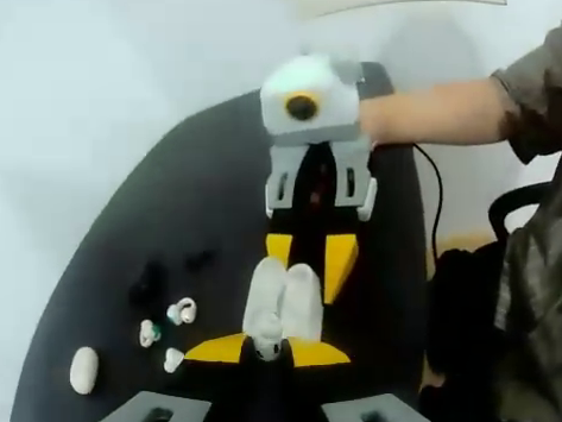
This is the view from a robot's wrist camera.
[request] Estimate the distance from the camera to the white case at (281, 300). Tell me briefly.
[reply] The white case at (281, 300) sits about 147 mm away.
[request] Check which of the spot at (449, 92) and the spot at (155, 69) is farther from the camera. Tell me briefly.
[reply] It's the spot at (155, 69).
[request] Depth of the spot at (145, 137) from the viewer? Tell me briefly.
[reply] The camera is 693 mm from the spot at (145, 137).
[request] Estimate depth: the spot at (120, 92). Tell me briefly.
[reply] About 594 mm from the camera.
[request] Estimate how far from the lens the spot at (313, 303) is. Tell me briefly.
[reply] 149 mm from the camera.
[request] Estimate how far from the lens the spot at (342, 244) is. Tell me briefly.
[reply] Looks like 163 mm.
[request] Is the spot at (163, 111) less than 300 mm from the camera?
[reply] Nope.
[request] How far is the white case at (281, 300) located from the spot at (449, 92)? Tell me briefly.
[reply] Somewhere around 286 mm.
